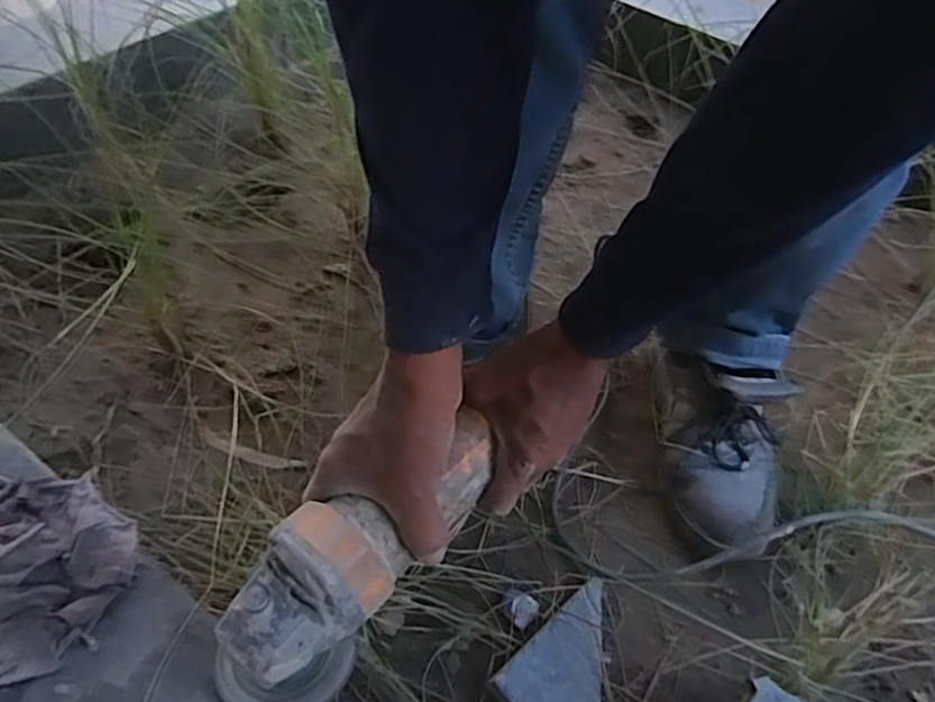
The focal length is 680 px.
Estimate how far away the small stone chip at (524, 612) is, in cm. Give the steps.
Endpoints: (524, 593), (524, 631)
Real size ≈ 3.1 cm
Size in the image = 631 - 593 = 38 px
Distance from the camera = focal length · real size / size in the image = 680 · 3.1 / 38 = 55.5 cm
